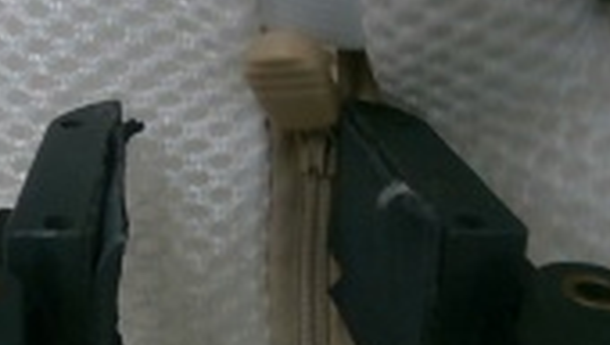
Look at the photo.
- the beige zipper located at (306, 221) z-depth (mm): 127
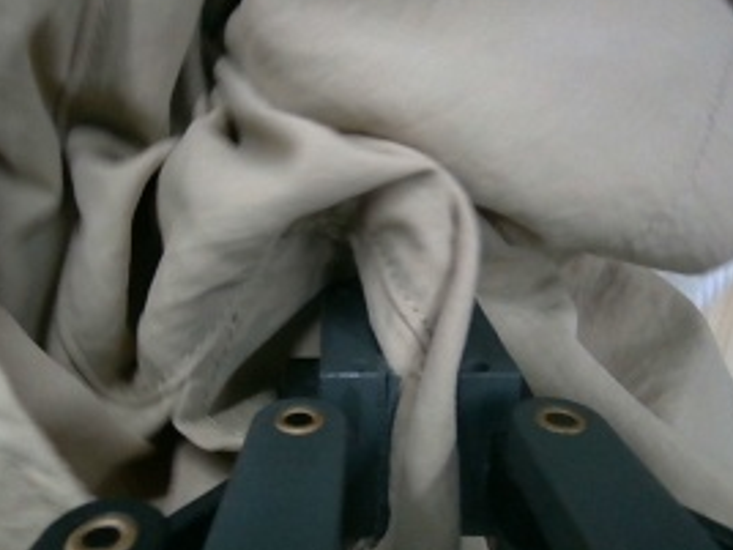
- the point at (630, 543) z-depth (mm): 53
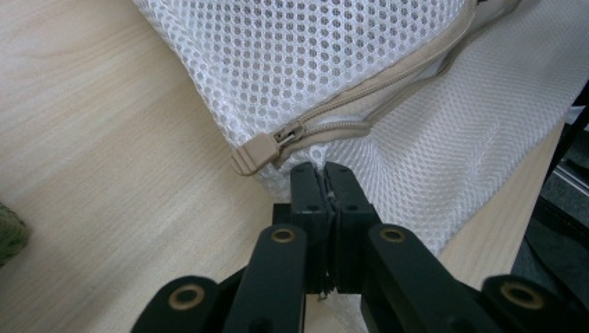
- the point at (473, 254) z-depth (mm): 152
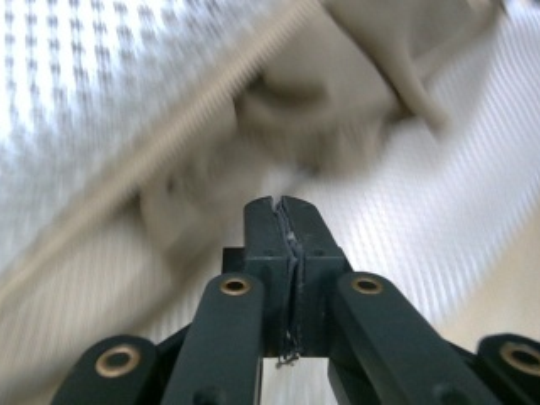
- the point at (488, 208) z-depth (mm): 178
